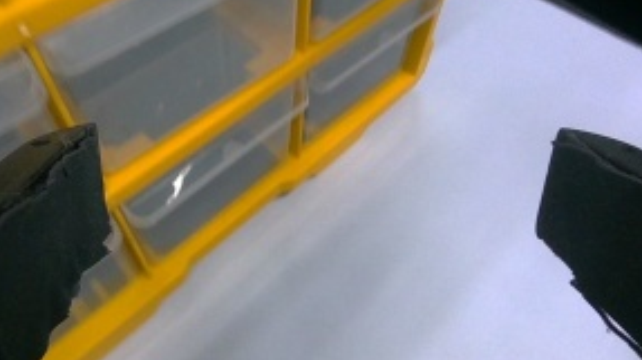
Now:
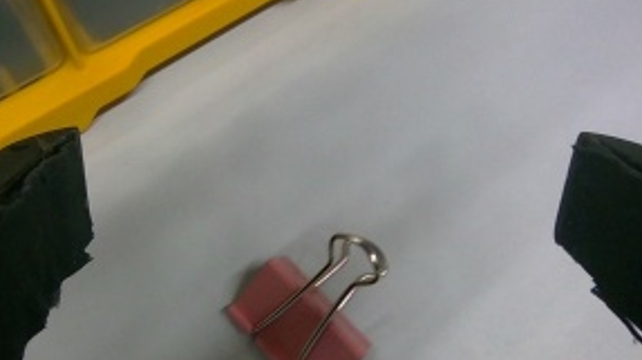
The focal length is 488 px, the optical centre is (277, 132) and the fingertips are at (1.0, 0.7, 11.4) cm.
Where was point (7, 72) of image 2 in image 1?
[102, 287]
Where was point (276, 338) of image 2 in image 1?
out of view
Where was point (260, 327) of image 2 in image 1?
out of view
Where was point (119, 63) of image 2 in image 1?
[176, 269]
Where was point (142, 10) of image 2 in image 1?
[188, 229]
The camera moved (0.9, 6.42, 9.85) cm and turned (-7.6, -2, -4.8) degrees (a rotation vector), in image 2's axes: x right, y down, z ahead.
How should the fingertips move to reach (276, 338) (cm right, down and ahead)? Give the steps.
In image 1: out of view, so can't triangulate
Depth ~ 15.7 cm
Right of the camera = (x - centre x) * depth / focal length = (276 - 277) * 15.7 / 488 = 0.0 cm
Down from the camera = (y - centre y) * depth / focal length = (338 - 132) * 15.7 / 488 = 6.6 cm
From the fingertips = (right, down, depth) - fingertips = (0.0, 6.6, 15.7) - (1.0, 0.7, 11.4) = (-1.0, 5.9, 4.3) cm
Between the fingers? no
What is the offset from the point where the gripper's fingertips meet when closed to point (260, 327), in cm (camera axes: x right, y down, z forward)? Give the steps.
In image 1: out of view, so can't triangulate
Depth ~ 15.8 cm
Right of the camera = (x - centre x) * depth / focal length = (260 - 277) * 15.8 / 488 = -0.6 cm
Down from the camera = (y - centre y) * depth / focal length = (327 - 132) * 15.8 / 488 = 6.3 cm
From the fingertips = (right, down, depth) - fingertips = (-0.6, 6.3, 15.8) - (1.0, 0.7, 11.4) = (-1.6, 5.6, 4.4) cm
Between the fingers? no
